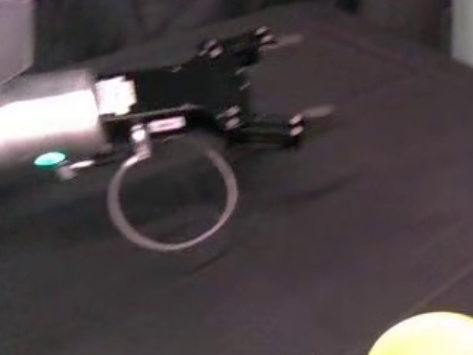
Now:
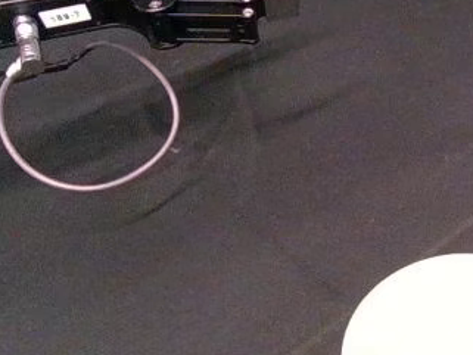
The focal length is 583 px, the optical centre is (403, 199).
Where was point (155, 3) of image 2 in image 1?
[232, 122]
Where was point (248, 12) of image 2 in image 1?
[296, 131]
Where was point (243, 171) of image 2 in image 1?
[274, 237]
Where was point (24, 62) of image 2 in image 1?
[139, 159]
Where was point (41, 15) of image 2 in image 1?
[151, 124]
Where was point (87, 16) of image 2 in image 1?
[180, 125]
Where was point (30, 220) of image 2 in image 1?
[108, 265]
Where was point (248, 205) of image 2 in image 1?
[279, 264]
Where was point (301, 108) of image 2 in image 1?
[318, 188]
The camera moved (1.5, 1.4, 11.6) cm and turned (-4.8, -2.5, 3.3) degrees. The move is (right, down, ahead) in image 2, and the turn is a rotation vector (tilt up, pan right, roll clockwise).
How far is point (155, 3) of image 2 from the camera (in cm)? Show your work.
Match in image 1: (232, 122)
Lens distortion: small
Corrected for the turn = (232, 122) rotated by (4.8, 2.5, -3.3) degrees = (252, 82)
Parallax in x = 252 - 155 = 97 px
Pixels from centre = 252 - 403 = -151 px
Depth = (focal length · move right - pixels from centre · move ahead) / parallax = (583 · 1.5 - (-151) · 11.6) / 97 = (874.5 - (-1751.6)) / 97 = 2626.1 / 97 = 27.1 cm
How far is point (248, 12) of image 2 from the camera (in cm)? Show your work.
Match in image 1: (296, 131)
Lens distortion: small
Corrected for the turn = (296, 131) rotated by (4.8, 2.5, -3.3) degrees = (316, 87)
Parallax in y = 87 - 12 = 75 px
Pixels from centre = 87 - 199 = -112 px
Depth = (focal length · move down - pixels from centre · move ahead) / parallax = (583 · 1.4 - (-112) · 11.6) / 75 = (816.2 - (-1299.2)) / 75 = 2115.4 / 75 = 28.2 cm
